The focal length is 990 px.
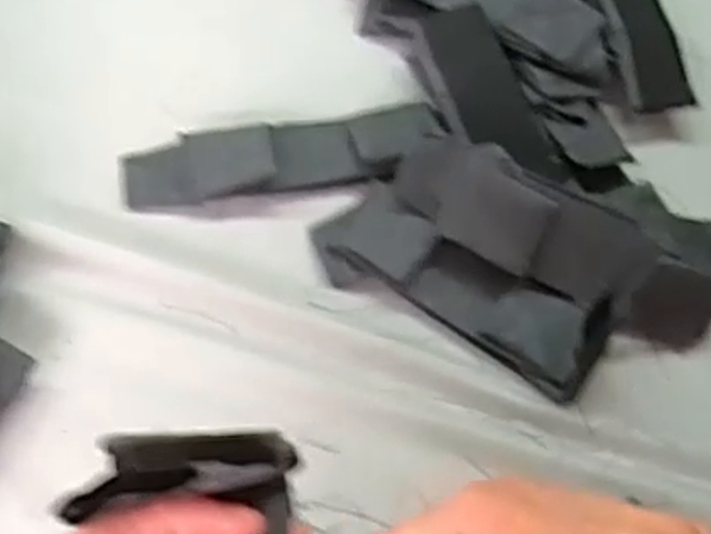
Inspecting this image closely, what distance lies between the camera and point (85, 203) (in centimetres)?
55.3

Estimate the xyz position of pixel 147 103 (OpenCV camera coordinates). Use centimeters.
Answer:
(-12.4, -9.8, 59.8)

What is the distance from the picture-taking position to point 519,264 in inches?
20.00

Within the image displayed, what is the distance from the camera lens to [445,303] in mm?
522

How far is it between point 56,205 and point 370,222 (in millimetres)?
173

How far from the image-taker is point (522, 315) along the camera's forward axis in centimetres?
51.4

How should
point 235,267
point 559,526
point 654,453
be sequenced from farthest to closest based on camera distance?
point 235,267, point 654,453, point 559,526

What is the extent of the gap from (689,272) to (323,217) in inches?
7.85

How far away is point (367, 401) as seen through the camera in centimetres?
49.9

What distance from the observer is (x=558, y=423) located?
49.1cm

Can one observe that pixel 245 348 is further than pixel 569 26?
No

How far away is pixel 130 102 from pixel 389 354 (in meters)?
0.227

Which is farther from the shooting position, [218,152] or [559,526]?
[218,152]

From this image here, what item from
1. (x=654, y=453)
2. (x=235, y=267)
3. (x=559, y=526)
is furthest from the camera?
(x=235, y=267)

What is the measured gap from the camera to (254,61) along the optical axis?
0.617m

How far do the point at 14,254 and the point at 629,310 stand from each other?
0.323 m

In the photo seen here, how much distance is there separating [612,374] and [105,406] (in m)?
0.260

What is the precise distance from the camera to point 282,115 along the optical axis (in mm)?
580

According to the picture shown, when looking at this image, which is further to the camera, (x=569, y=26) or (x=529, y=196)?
(x=569, y=26)

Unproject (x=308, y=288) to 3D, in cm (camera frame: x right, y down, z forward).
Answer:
(-2.5, 1.1, 53.1)

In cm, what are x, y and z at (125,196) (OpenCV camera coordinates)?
(-12.8, -3.9, 56.0)

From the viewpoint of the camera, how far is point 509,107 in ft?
1.871

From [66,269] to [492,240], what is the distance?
0.740ft
